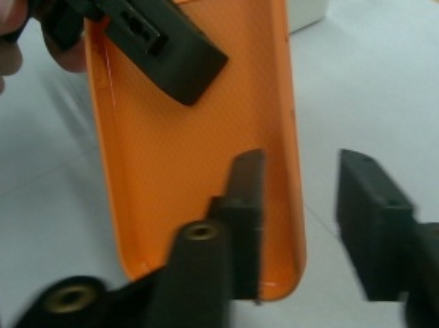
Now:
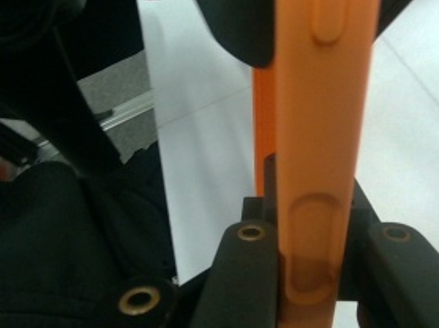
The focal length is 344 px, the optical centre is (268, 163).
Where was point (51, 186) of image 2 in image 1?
out of view
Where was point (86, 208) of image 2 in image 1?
out of view
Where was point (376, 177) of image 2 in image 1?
hidden
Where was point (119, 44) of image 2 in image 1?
out of view
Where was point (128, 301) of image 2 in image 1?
on the gripper
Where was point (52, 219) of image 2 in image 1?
out of view
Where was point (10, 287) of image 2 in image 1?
out of view
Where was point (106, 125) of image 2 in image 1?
out of view
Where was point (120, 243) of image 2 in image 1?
out of view
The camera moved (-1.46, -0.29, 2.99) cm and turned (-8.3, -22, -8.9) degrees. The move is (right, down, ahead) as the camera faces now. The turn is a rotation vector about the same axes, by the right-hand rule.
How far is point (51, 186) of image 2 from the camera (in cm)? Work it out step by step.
Same point in image 1: out of view, so can't triangulate
Estimated depth ≈ 29.5 cm
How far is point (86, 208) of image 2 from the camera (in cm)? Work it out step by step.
Same point in image 1: out of view, so can't triangulate
Estimated depth ≈ 29.2 cm
